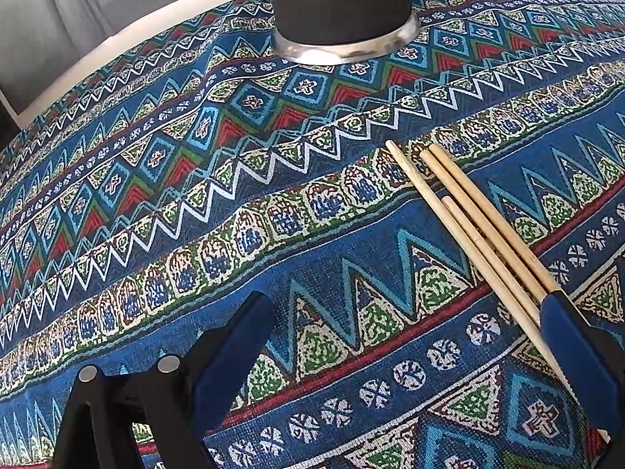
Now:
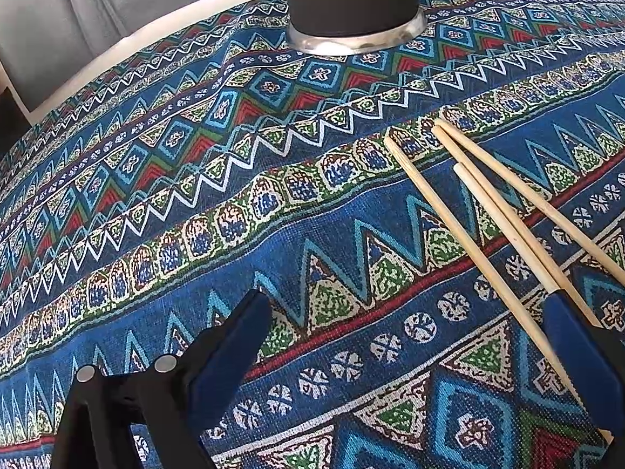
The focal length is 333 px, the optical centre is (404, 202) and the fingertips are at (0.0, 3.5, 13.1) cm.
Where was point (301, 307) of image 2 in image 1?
[289, 352]
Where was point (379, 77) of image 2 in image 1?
[367, 91]
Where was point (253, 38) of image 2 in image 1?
[237, 43]
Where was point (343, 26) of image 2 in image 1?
[330, 33]
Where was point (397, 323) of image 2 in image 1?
[386, 369]
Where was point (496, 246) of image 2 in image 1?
[489, 287]
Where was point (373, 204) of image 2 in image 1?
[363, 245]
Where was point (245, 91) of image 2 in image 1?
[227, 107]
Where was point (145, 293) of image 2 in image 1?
[134, 328]
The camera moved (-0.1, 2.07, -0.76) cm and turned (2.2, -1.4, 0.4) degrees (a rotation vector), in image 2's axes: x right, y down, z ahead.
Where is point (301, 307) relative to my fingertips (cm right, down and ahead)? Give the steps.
Match in image 1: (289, 352)
Lens distortion: too large to triangulate
Depth by eye ≈ 11.4 cm
Right of the camera ≈ -3.8 cm
Down from the camera ≈ 3.9 cm
From the fingertips = (right, down, depth) - fingertips = (-3.8, 3.9, 11.4) - (0.0, 3.5, 13.1) = (-3.8, 0.4, -1.7) cm
Would closing now pinch that exact spot? maybe
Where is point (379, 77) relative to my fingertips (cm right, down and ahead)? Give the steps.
Match in image 1: (367, 91)
Lens distortion: too large to triangulate
Depth by eye ≈ 20.0 cm
Right of the camera ≈ -1.6 cm
Down from the camera ≈ -7.9 cm
From the fingertips = (right, down, depth) - fingertips = (-1.6, -7.9, 20.0) - (0.0, 3.5, 13.1) = (-1.6, -11.4, 6.9) cm
Would closing now pinch that exact spot? no
